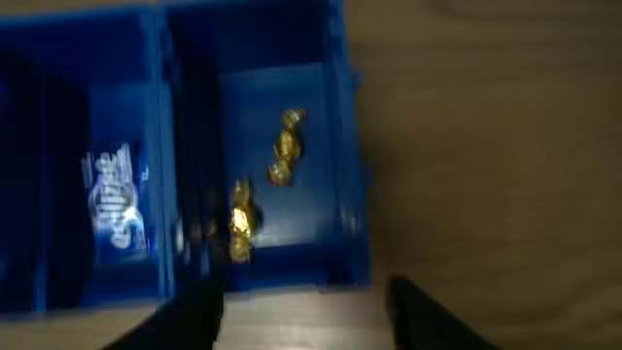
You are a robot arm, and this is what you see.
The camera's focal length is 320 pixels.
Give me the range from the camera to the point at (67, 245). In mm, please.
205 millimetres

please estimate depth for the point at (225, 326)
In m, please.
0.223 metres

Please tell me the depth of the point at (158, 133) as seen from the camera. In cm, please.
15.3 centimetres

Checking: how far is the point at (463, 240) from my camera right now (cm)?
22.8 centimetres

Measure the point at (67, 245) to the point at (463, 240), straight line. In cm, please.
26.8 centimetres

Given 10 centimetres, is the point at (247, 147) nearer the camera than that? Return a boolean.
false

